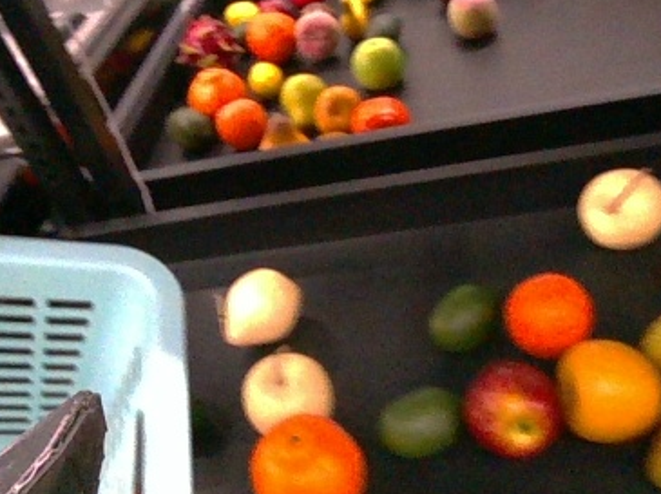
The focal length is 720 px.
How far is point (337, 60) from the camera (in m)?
1.53
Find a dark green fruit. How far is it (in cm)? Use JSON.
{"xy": [464, 321], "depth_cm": 73.4}
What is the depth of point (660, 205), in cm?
78.3
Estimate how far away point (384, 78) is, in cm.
134.9
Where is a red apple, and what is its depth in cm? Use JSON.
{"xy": [511, 413], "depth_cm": 61.6}
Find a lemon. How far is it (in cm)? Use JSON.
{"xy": [267, 76], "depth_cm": 142.9}
